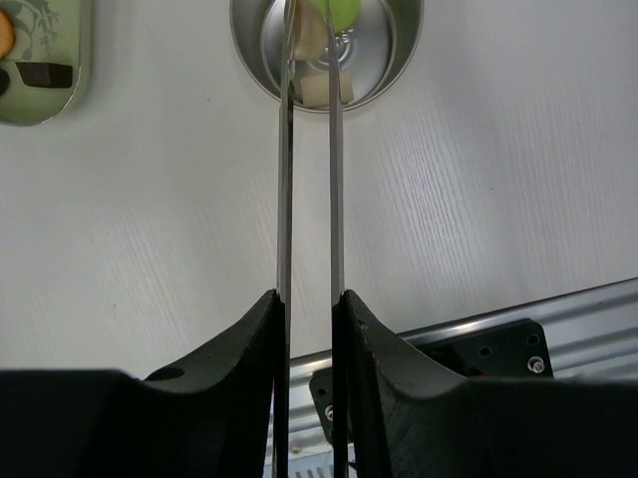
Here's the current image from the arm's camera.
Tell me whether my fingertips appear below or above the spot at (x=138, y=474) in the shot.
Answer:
above
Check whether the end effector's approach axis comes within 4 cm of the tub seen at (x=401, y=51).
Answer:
no
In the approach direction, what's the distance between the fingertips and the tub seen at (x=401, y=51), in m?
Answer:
approx. 0.189 m
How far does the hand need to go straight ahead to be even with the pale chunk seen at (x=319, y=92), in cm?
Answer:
approx. 17.8 cm
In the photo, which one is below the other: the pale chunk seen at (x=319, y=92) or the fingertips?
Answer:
the fingertips
